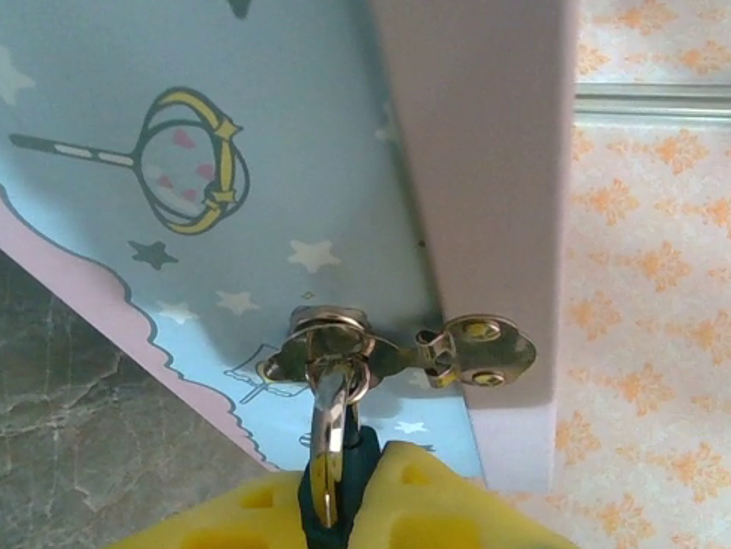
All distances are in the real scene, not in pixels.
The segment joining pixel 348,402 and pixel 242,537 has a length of 22 millimetres.
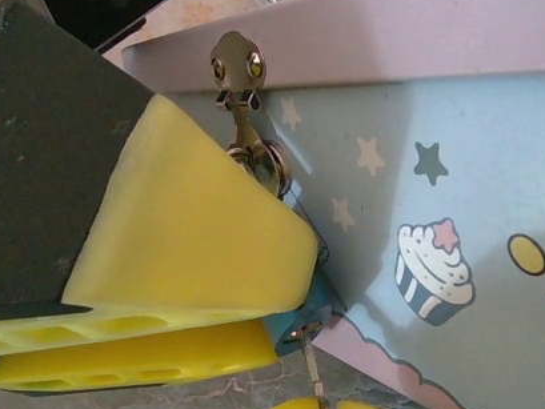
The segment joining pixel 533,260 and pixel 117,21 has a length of 130 millimetres.
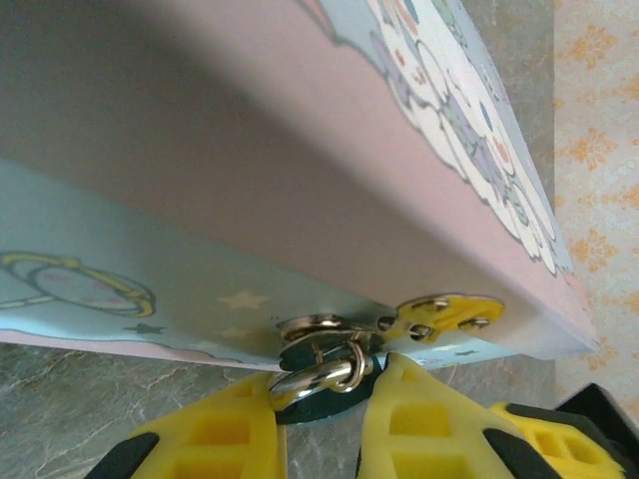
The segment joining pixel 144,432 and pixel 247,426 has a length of 17 millimetres.
